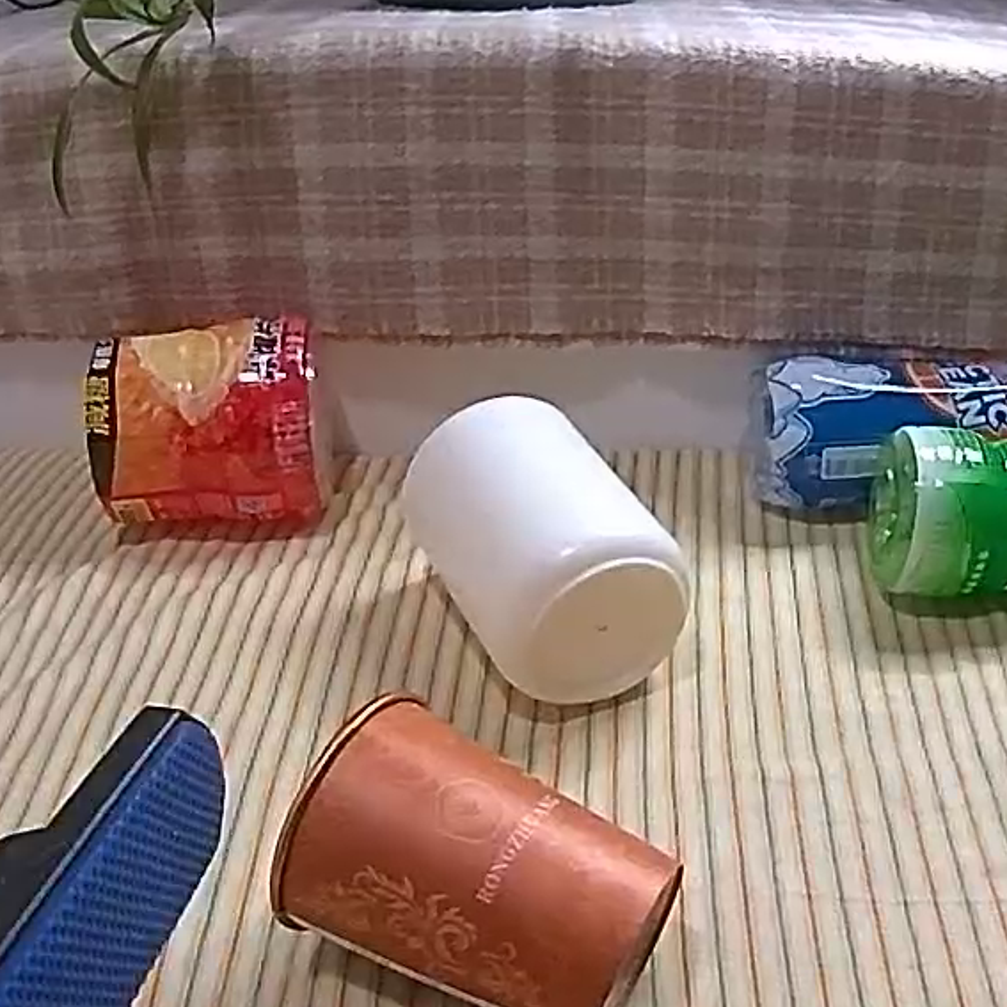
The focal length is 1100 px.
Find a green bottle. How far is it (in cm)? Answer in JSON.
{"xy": [970, 515], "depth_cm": 39.1}
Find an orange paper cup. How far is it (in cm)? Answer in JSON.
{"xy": [437, 860], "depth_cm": 23.3}
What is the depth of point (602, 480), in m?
0.37
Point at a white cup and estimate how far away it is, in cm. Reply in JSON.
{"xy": [555, 563], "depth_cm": 33.1}
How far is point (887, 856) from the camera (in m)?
0.31
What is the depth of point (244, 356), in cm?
41.0
